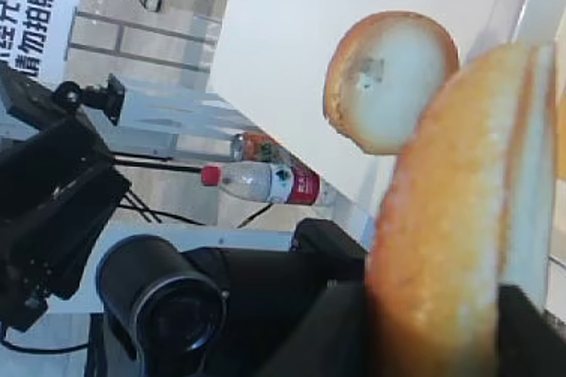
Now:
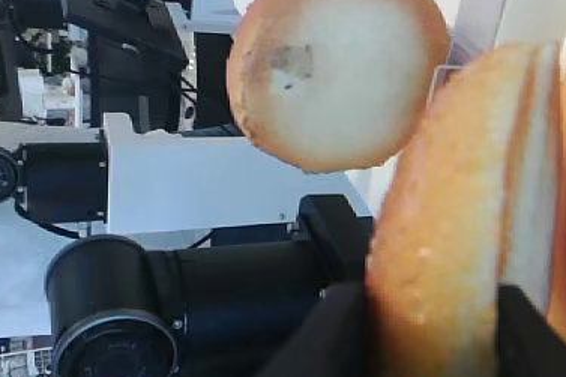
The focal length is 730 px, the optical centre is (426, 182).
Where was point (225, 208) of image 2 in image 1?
hidden
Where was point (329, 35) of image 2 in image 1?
[395, 55]
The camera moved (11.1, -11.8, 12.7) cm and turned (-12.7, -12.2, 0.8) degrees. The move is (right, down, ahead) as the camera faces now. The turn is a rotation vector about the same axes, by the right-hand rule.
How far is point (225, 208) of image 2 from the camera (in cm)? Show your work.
In image 1: hidden, so can't triangulate
Depth by eye ≈ 97.5 cm
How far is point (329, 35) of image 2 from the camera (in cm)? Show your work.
In image 1: (395, 55)
Lens distortion: small
Without the rotation = (395, 55) rotated by (12.7, 12.2, -0.8) degrees = (552, -126)
Disparity in x = 552 - 329 = 223 px
Pixels from centre = 552 - 426 = 126 px
Depth = (focal length × move right - pixels from centre × move ahead) / disparity = (730 × 11.1 - 126 × 12.7) / 223 = (8103 - 1600.2) / 223 = 6502.8 / 223 = 29.2 cm
